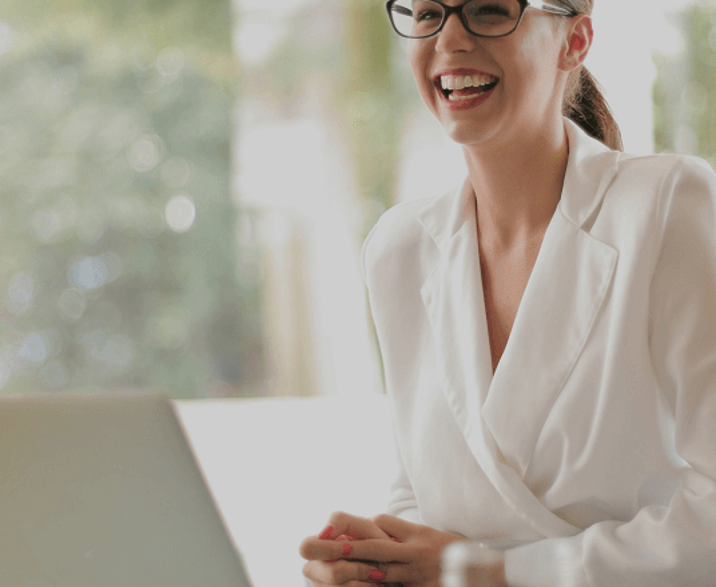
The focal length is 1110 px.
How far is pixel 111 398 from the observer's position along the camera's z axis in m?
0.71

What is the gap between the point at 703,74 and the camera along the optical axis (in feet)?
10.3

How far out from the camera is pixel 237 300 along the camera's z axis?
3.34 metres

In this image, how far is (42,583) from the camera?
34.4 inches

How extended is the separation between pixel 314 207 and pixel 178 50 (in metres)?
0.67

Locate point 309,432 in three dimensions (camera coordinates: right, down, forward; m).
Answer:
(-0.13, 0.37, 2.98)

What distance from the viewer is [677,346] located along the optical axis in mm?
1248

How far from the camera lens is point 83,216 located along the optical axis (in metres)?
3.39

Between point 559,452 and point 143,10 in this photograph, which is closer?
point 559,452

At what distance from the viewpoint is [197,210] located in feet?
11.1

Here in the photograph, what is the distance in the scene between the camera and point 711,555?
112cm

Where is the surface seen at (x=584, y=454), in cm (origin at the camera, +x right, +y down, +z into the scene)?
(27, 19, 131)

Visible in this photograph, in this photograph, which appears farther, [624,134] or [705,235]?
[624,134]

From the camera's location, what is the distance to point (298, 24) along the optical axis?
3305 mm

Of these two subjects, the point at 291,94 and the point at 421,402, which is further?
the point at 291,94

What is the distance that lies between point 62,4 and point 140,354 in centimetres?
111

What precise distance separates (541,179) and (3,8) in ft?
8.13

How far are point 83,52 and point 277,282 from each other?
3.09 feet

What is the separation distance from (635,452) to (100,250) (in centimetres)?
238

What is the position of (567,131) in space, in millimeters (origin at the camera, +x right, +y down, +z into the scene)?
(292, -226, 1544)

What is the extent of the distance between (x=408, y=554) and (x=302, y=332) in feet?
7.05
